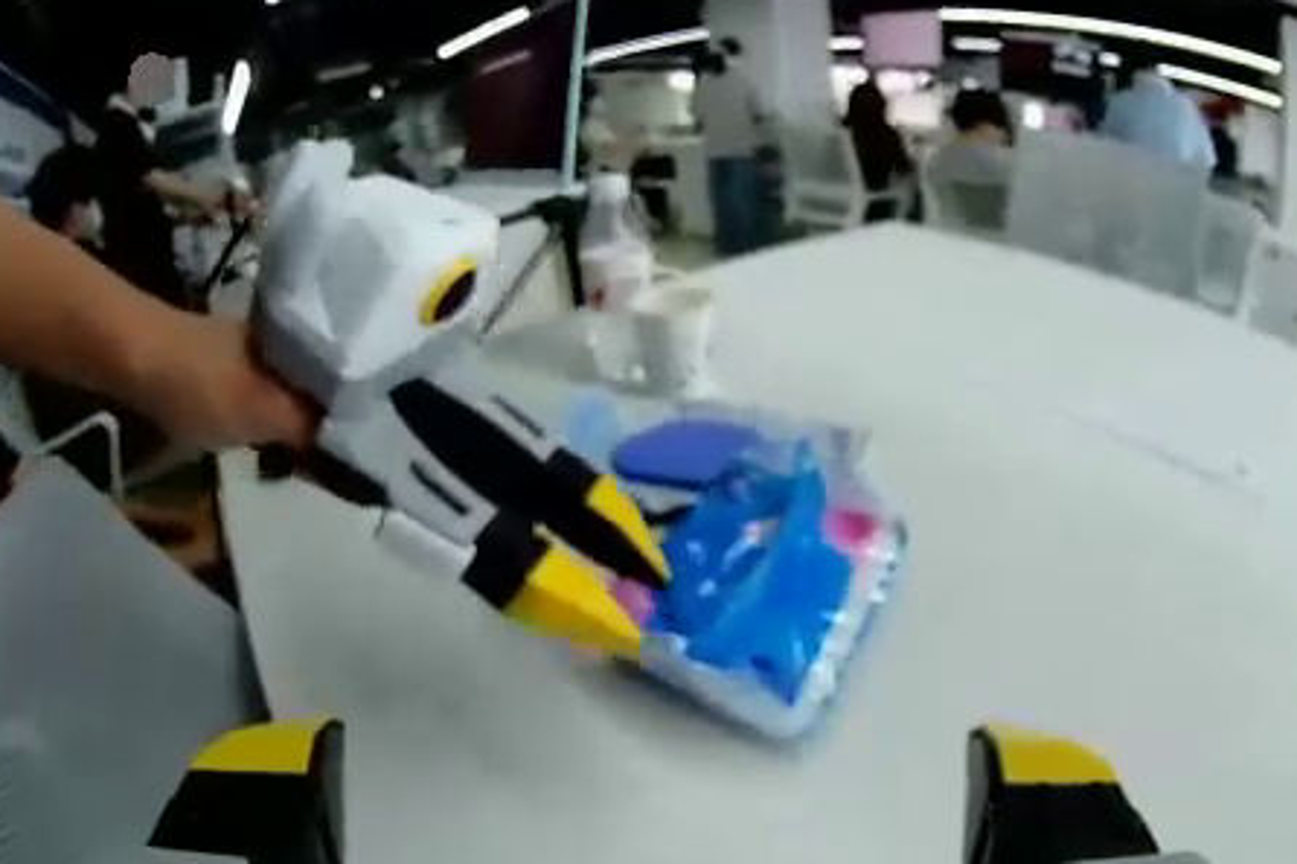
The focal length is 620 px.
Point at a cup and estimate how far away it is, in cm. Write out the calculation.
Pixel: (670, 318)
Opposite edges: (635, 338), (711, 338)
Size in pixels = 711 - 635 = 76 px
Actual size ≈ 5.7 cm
Depth = focal length · actual size / size in pixels = 620 · 5.7 / 76 = 46.5 cm
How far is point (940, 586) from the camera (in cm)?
29.2
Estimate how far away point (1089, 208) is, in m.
0.933
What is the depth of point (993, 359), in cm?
52.0
